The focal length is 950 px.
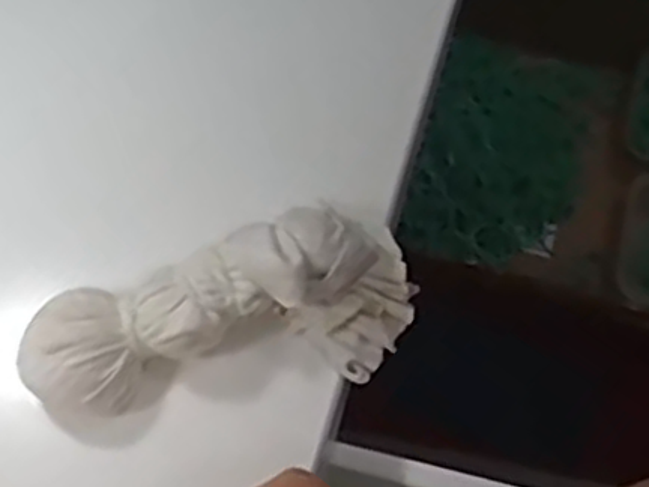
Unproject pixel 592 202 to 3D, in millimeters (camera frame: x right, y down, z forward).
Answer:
(213, -33, 738)

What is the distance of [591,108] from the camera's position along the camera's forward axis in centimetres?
78.3

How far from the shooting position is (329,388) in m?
0.413

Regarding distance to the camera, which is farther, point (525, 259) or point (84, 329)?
point (525, 259)

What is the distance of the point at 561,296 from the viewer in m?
0.620

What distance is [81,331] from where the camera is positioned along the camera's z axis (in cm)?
38.7

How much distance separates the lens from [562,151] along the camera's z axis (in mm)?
765

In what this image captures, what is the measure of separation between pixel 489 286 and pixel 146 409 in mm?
292

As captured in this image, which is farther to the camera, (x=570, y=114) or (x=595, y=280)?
(x=570, y=114)

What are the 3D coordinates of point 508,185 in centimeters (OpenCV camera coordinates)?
(14.4, -4.5, 72.9)

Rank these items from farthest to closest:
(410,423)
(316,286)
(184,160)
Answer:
(184,160) → (410,423) → (316,286)

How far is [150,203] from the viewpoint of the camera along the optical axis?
0.780 metres

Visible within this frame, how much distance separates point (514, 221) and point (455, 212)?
0.047 m

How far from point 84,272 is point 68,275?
0.041 feet

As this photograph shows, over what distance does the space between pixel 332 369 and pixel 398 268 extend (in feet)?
0.168

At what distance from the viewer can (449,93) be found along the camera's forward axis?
76.1 cm

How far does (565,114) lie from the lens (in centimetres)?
78.6

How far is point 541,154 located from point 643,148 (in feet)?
0.265

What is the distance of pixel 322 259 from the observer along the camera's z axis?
0.383 m

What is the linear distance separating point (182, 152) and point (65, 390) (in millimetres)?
406

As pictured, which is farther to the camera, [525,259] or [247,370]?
[525,259]

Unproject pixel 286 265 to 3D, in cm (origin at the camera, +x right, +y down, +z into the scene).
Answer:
(-1.5, 0.8, 37.6)

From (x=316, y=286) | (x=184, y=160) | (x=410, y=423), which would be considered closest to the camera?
(x=316, y=286)
